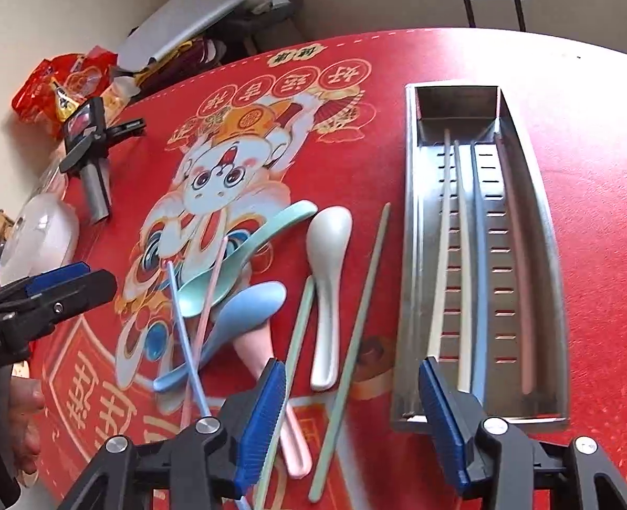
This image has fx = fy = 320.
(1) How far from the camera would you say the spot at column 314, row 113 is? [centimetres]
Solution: 35.8
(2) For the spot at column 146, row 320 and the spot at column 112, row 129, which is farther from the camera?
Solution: spot at column 112, row 129
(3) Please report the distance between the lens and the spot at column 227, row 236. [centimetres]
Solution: 31.0
